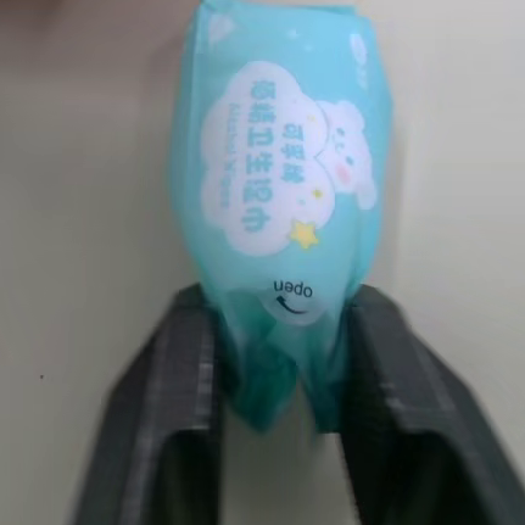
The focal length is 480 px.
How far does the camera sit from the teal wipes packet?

About 0.081 m from the camera.

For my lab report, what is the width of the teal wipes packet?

0.039 m wide.

